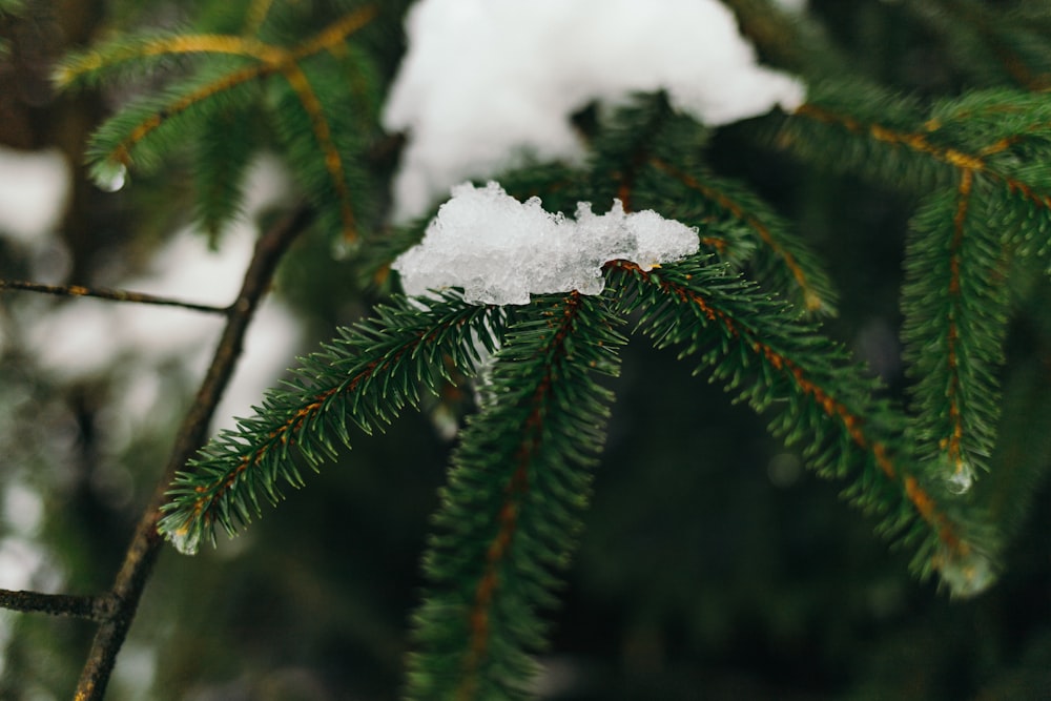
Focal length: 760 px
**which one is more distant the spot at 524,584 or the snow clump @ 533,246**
The snow clump @ 533,246 is the farther one.

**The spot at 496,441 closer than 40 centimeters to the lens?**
yes

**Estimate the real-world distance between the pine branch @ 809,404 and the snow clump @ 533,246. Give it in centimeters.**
Around 7.4 centimeters.

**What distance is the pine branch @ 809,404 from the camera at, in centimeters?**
Somewhere near 17.6 centimeters.

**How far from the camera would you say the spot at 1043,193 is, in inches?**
I'd say 7.6 inches.

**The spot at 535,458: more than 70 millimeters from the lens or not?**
yes

